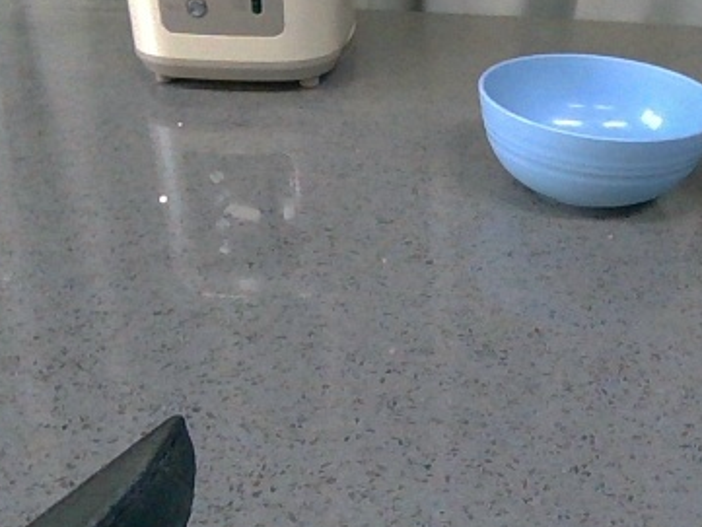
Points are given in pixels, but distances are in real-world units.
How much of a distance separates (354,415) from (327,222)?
0.149 meters

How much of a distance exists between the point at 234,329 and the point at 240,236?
0.265ft

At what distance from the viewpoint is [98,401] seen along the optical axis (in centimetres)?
29.9

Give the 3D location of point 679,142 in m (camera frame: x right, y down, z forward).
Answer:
(0.162, -0.060, 0.369)

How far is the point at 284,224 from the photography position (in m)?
0.414

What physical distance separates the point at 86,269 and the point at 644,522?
271 mm

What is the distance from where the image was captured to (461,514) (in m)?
0.247

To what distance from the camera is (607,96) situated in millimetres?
476

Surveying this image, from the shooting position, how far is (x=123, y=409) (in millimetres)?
296

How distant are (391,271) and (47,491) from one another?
0.579ft

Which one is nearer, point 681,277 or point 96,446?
point 96,446

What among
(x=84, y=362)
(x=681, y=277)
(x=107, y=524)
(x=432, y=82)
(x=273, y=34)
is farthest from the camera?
(x=432, y=82)

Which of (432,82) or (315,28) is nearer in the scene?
(315,28)

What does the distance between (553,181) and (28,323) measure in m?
0.255

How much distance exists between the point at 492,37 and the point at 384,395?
1.659 feet

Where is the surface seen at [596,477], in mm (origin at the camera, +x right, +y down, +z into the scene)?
(84, 74, 258)

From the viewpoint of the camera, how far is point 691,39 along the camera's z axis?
72.5cm

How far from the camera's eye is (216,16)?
54.5cm

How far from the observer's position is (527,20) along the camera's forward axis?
0.768 m

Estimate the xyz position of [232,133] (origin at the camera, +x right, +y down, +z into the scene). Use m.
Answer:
(-0.076, -0.085, 0.519)

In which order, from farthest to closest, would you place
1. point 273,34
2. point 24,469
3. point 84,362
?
point 273,34
point 84,362
point 24,469

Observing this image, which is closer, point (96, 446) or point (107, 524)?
point (107, 524)

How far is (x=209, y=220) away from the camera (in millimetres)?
419
